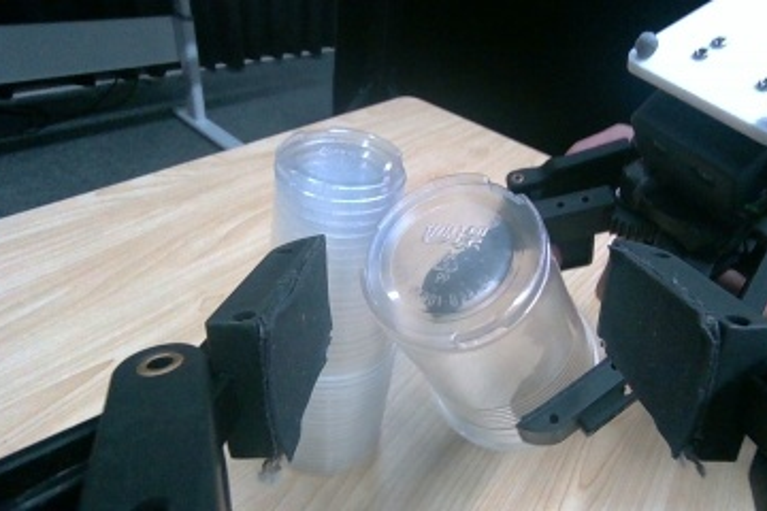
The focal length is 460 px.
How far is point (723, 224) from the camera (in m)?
0.16
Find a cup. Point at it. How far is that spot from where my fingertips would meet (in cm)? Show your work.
Where the fingertips would meet: pixel (463, 286), depth ~ 11.4 cm
Cup: pixel (474, 309), depth ~ 11.1 cm
Ahead = object depth - fingertip depth = 11.1 - 11.4 = -0.3 cm
Right of the fingertips ~ 0.2 cm
Down from the fingertips ~ 0.5 cm
Straight-line distance = sqrt(ahead**2 + right**2 + down**2) = sqrt((-0.3)**2 + 0.2**2 + 0.5**2) = 0.6 cm
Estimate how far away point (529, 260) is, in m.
0.12
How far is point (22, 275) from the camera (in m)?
0.34
